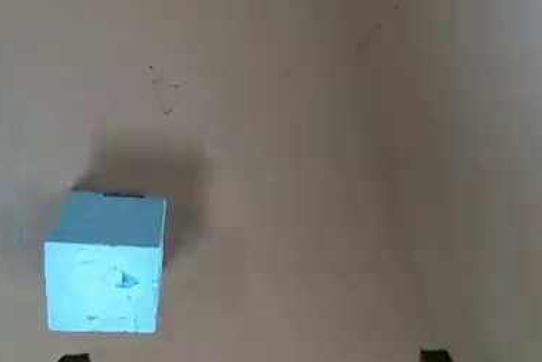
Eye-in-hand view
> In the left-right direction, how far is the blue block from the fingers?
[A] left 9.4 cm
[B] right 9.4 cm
A
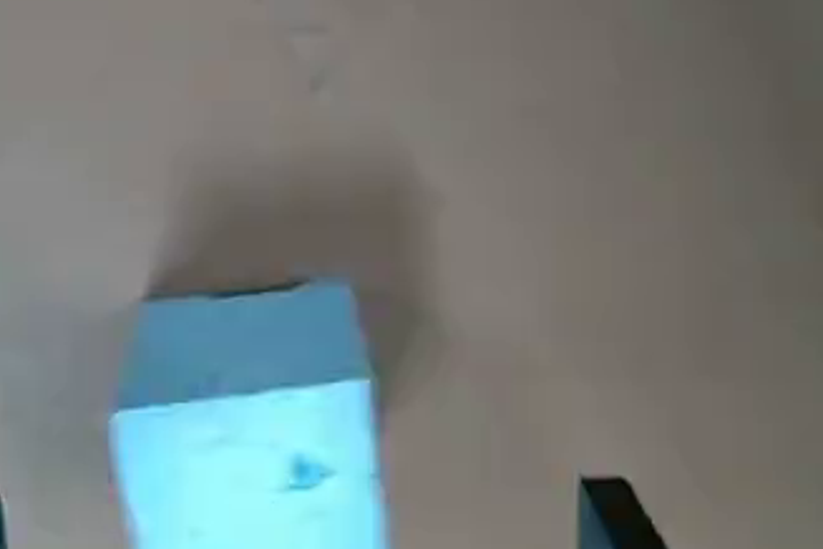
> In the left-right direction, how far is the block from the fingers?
Left 1.6 cm
